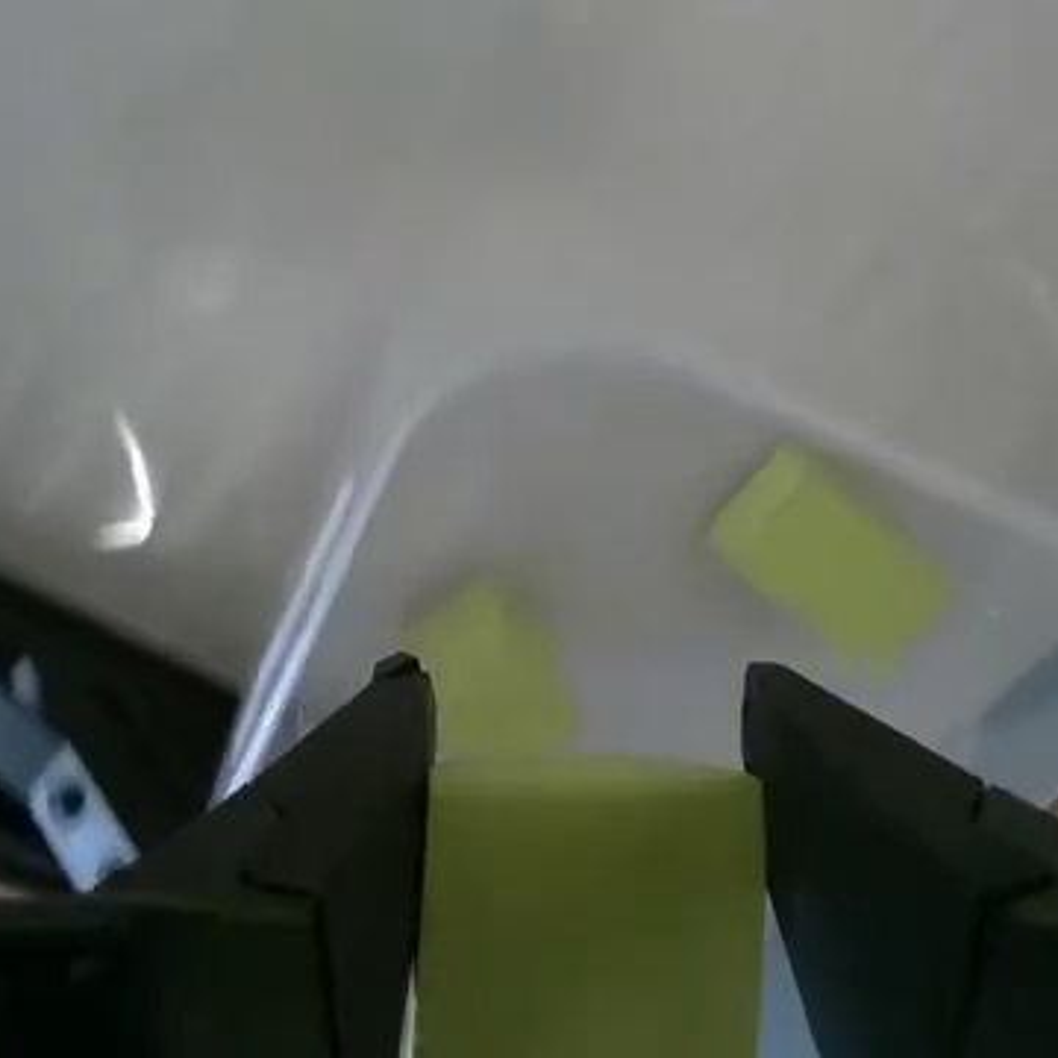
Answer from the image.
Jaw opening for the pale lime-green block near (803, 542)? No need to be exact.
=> 3 centimetres.
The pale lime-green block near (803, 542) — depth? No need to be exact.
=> 25 centimetres.
